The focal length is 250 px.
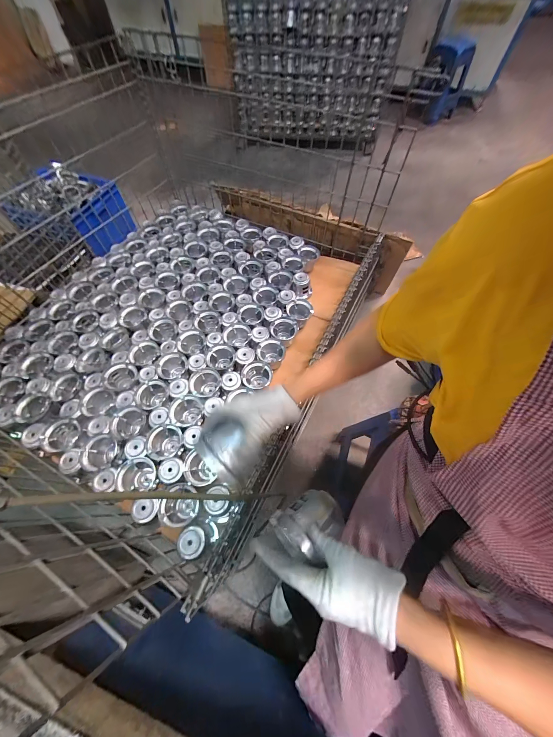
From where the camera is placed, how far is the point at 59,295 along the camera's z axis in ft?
2.87

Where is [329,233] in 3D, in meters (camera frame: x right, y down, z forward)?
(0.208, -0.528, 0.973)

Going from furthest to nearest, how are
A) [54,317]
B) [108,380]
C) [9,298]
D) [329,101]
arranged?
[329,101] → [9,298] → [54,317] → [108,380]

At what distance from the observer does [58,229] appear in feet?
3.59

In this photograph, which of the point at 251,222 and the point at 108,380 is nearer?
the point at 108,380

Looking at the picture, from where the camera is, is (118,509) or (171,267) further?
(171,267)

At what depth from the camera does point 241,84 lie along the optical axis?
1.57 metres

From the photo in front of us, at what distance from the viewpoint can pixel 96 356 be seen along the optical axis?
78.4 centimetres

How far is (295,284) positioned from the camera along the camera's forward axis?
2.943 feet

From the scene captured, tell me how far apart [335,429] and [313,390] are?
75.4 cm

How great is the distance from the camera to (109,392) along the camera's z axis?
0.71 metres

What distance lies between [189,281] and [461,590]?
999 mm

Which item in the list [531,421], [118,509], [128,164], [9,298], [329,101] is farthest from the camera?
[329,101]

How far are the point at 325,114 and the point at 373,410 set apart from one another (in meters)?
2.11

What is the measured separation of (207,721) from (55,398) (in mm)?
755

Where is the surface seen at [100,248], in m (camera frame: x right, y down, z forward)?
(-0.722, -0.493, 1.022)

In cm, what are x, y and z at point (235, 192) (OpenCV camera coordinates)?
(-16.6, -71.4, 101.2)

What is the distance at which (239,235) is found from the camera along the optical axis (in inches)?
40.02

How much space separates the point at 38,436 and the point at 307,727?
2.720 feet

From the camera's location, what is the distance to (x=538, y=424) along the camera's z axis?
159 mm

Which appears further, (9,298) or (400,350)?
(9,298)

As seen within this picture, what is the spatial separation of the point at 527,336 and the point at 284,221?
1049mm

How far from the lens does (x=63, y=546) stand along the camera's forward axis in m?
0.39
